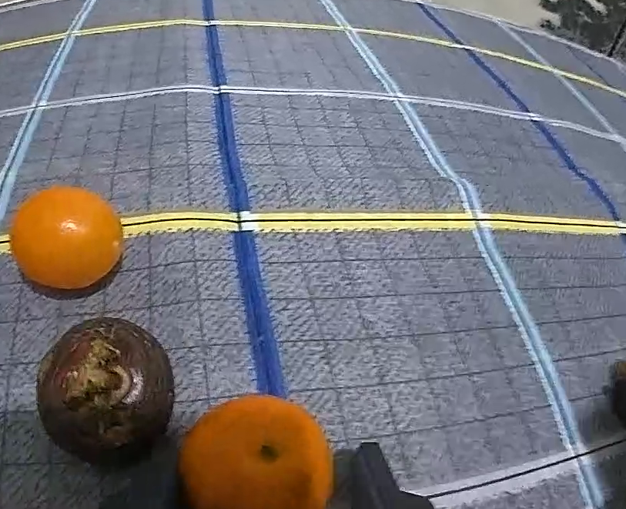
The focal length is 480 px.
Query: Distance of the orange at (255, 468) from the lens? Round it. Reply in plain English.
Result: From where the picture was taken, the orange at (255, 468) is about 9 cm away.
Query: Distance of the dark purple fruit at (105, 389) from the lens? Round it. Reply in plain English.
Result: From where the picture was taken, the dark purple fruit at (105, 389) is about 10 cm away.
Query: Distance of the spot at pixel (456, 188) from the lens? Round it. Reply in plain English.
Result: From where the picture was taken, the spot at pixel (456, 188) is about 22 cm away.
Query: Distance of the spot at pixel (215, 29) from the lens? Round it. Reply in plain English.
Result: From where the picture was taken, the spot at pixel (215, 29) is about 31 cm away.
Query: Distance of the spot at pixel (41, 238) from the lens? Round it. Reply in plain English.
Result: From where the picture was taken, the spot at pixel (41, 238) is about 13 cm away.
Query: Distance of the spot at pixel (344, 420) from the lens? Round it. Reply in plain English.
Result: From where the picture was taken, the spot at pixel (344, 420) is about 13 cm away.
